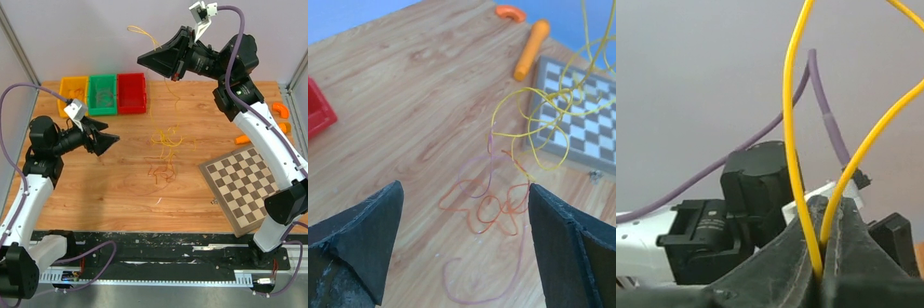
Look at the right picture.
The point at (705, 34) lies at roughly 70.0 centimeters from the camera.
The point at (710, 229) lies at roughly 44.0 centimeters from the camera.
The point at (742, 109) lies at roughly 75.9 centimeters from the camera.
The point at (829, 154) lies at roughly 78.3 centimeters from the camera.
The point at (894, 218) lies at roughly 38.6 centimeters from the camera.
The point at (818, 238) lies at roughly 10.6 centimeters from the camera.
